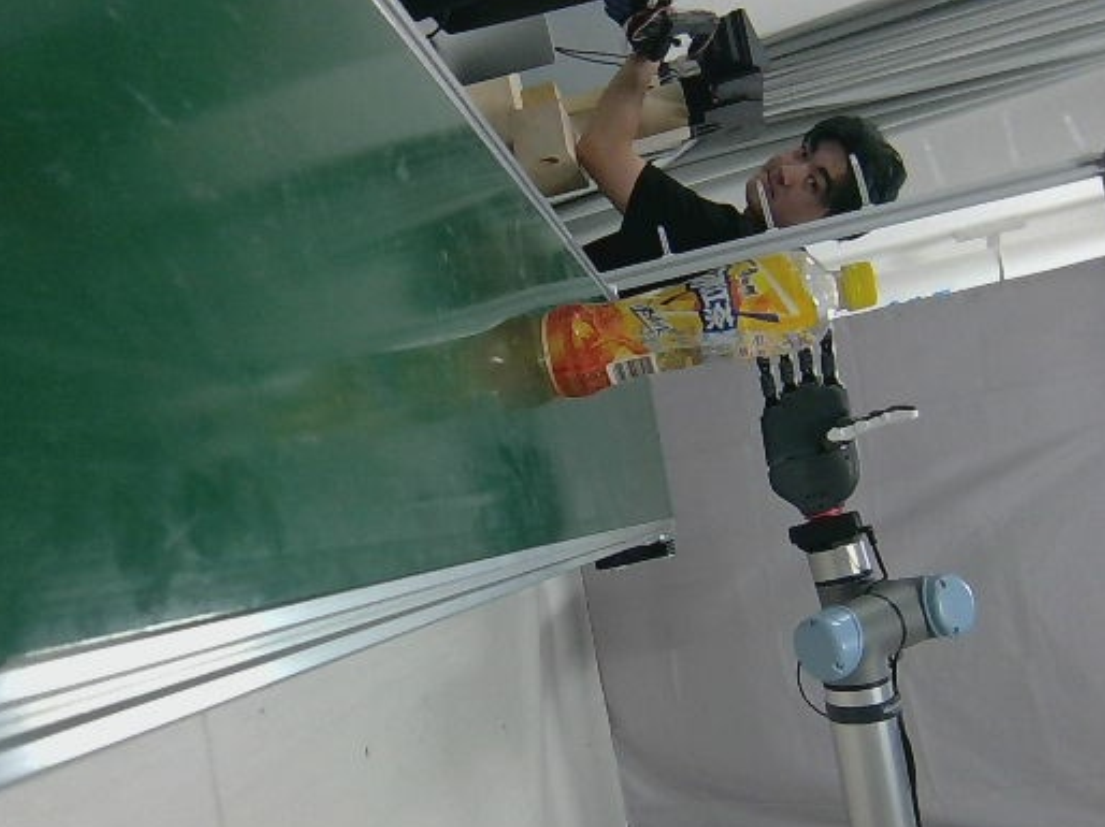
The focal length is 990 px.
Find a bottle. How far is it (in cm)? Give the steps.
Location: (637, 349)
Opposite edges: (700, 275), (717, 357)
Span in the image = √((717 - 700)² + (357 - 275)²) = 84 px
Physical span ≈ 5.9 cm
Distance = focal length × physical span / span in the image = 990 × 5.9 / 84 = 69.5 cm
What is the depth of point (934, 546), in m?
1.515
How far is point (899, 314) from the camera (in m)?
1.522
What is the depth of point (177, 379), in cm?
21.9
